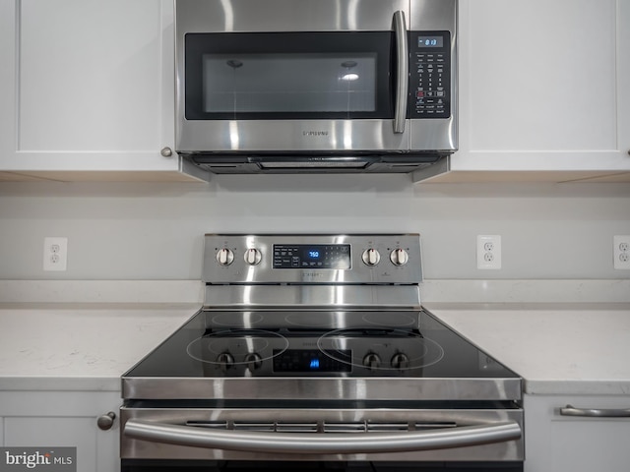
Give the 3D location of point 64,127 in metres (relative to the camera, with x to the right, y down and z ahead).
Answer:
(-0.67, -0.29, 1.07)

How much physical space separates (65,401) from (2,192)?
3.21 ft

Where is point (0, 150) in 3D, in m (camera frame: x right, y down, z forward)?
(-0.84, -0.23, 1.07)

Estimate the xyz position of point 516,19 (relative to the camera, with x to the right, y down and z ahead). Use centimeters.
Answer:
(53, -57, 106)

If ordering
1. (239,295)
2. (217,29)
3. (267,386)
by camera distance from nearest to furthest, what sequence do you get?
(267,386) < (217,29) < (239,295)

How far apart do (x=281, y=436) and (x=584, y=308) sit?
3.62 ft

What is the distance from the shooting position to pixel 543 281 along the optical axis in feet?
4.48

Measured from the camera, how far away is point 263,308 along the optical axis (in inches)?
52.0

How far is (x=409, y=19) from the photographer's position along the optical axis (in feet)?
3.30

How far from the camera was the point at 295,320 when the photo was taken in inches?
47.3

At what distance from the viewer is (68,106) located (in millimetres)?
1070

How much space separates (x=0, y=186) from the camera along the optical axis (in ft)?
4.54

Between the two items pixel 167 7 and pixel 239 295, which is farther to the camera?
pixel 239 295

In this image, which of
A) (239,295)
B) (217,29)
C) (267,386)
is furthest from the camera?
(239,295)

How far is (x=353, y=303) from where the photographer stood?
1317 mm

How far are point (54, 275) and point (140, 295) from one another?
316 mm

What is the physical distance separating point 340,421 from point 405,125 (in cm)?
70

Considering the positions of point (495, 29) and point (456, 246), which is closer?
point (495, 29)

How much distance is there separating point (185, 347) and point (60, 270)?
2.45ft

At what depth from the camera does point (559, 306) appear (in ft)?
4.32

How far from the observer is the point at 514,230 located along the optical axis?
1.39 m

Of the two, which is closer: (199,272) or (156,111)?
(156,111)

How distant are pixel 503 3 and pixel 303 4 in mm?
528
